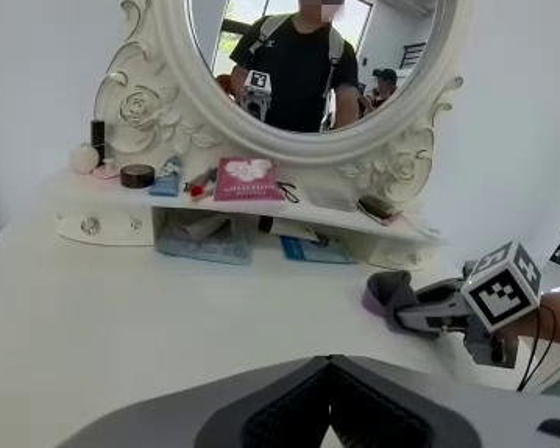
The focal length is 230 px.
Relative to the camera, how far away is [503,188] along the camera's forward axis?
0.523m

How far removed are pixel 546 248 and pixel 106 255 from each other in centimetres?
179.2

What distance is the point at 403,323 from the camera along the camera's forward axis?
0.969 ft

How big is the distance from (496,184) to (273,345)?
743 millimetres

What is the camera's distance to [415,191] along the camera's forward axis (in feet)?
1.580

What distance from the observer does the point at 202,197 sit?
0.326 meters

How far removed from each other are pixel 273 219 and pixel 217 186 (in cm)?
13.9

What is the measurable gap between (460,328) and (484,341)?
0.034 metres

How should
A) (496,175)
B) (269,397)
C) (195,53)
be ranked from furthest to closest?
1. (496,175)
2. (195,53)
3. (269,397)

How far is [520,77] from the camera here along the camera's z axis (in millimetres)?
348

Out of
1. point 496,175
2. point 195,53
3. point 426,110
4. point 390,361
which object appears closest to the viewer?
point 390,361

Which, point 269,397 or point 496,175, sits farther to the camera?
point 496,175

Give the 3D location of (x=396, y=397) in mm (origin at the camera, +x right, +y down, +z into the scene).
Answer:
(36, 57, 58)

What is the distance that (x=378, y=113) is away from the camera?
0.415m

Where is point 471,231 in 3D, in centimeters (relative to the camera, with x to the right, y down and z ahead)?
(61.5, 1.4, 60.5)

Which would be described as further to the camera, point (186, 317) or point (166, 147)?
point (166, 147)

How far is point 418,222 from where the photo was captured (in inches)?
17.56

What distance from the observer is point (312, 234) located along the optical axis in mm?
473

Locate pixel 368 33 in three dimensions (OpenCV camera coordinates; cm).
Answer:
(158.0, -386.4, 382.9)

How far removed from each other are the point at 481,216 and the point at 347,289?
574 millimetres

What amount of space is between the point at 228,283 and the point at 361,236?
275 millimetres

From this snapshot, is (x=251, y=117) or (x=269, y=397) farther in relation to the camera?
(x=251, y=117)

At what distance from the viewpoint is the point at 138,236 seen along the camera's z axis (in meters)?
0.341
